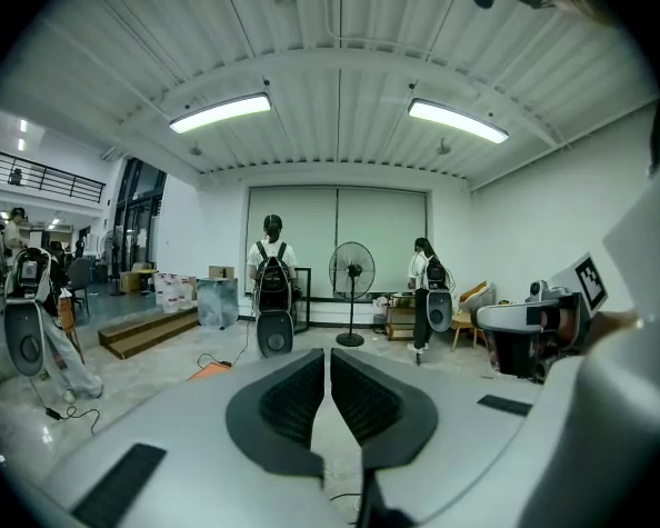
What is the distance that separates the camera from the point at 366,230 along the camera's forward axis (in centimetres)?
304.9

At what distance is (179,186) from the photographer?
2.92 meters

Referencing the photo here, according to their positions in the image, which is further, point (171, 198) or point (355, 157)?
point (171, 198)

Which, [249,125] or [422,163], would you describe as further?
[422,163]

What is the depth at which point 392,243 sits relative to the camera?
3.05 m

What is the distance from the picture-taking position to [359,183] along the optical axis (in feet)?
9.46

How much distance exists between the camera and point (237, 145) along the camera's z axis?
210.3 centimetres

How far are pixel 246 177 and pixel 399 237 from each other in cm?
313.4

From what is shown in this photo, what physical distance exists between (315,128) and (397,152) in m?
1.35

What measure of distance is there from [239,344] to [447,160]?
428.9cm

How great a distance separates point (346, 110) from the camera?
1.56 meters

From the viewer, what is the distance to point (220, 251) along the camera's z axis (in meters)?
2.91

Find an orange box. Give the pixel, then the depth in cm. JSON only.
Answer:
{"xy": [207, 369], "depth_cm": 73.3}

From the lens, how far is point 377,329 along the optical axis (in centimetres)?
272.5

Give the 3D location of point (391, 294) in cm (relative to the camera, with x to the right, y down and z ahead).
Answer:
(113.6, 55.2, 300.2)

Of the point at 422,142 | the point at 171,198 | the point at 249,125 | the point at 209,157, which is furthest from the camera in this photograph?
the point at 171,198

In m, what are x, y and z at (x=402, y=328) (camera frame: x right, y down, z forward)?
(1.116, 0.986, 2.397)

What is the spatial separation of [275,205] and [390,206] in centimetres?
221.2
